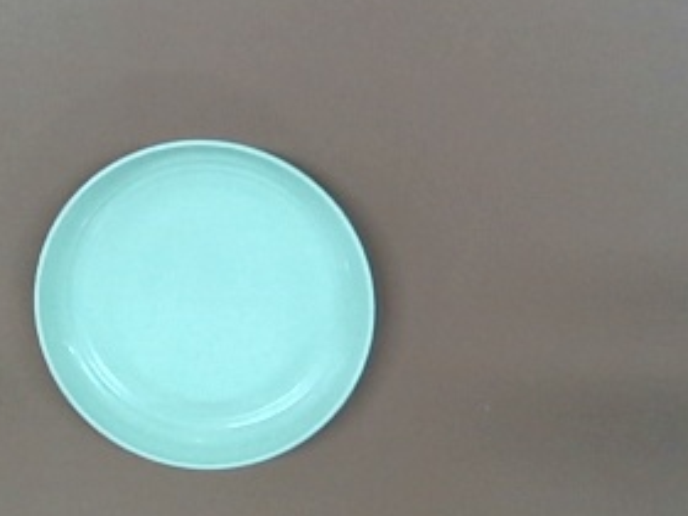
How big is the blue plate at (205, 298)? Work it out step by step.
Actual size: about 19.9 cm
Opposite edges: (35, 304), (374, 304)
Apparent size = 374 - 35 = 339 px
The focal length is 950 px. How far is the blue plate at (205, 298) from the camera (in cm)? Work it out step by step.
Distance from the camera = focal length * actual size / apparent size = 950 * 19.9 / 339 = 55.8 cm
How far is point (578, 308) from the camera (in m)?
0.57
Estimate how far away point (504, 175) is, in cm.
55.8
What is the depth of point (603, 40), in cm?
54.2
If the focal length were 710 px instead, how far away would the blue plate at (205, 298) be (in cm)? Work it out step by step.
Distance from the camera = focal length * actual size / apparent size = 710 * 19.9 / 339 = 41.7 cm
